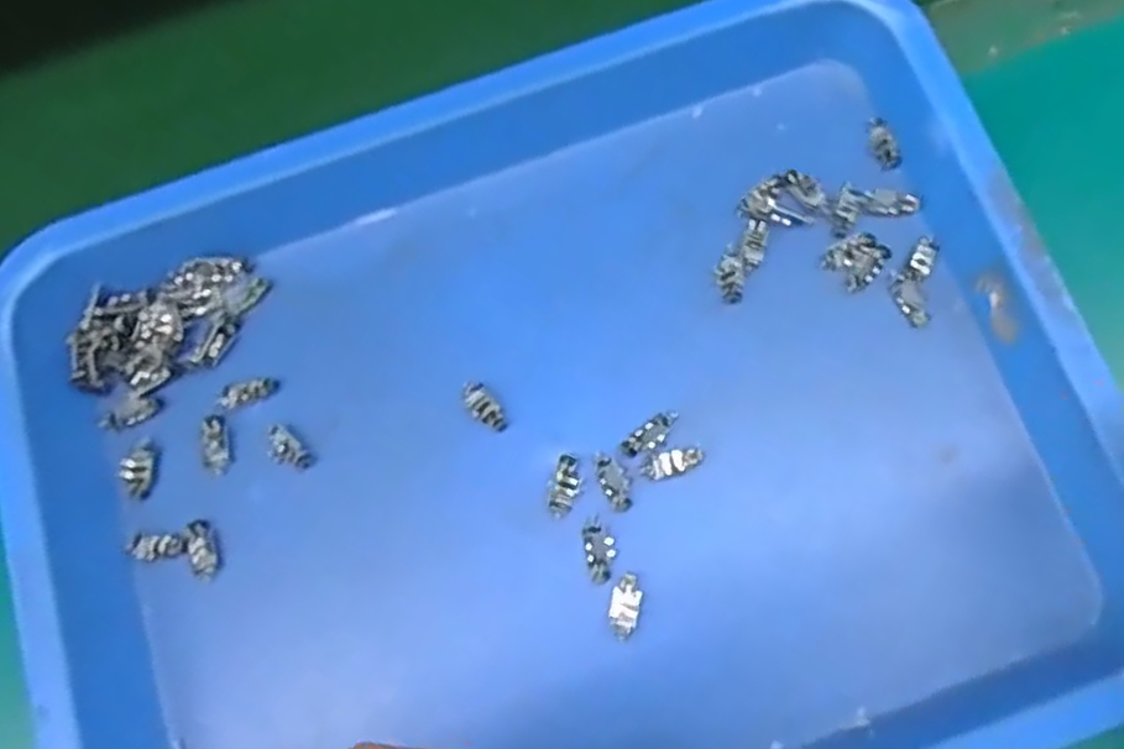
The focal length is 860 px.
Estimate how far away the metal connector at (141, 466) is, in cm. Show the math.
Edges: (141, 441), (141, 500)
True size ≈ 2.6 cm
Size in pixels = 500 − 441 = 59 px
Distance = focal length × true size / size in pixels = 860 × 2.6 / 59 = 37.9 cm
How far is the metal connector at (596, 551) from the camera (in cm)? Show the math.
Edges: (592, 518), (601, 583)
True size ≈ 2.8 cm
Size in pixels = √((601 − 592)² + (583 − 518)²) = 66 px
Distance = focal length × true size / size in pixels = 860 × 2.8 / 66 = 36.5 cm
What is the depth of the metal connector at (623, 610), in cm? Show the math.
Edges: (631, 573), (618, 638)
True size ≈ 2.7 cm
Size in pixels = √((631 − 618)² + (638 − 573)²) = 66 px
Distance = focal length × true size / size in pixels = 860 × 2.7 / 66 = 35.2 cm
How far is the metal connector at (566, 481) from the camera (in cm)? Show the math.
Edges: (575, 456), (552, 515)
True size ≈ 2.7 cm
Size in pixels = √((575 − 552)² + (515 − 456)²) = 63 px
Distance = focal length × true size / size in pixels = 860 × 2.7 / 63 = 36.9 cm
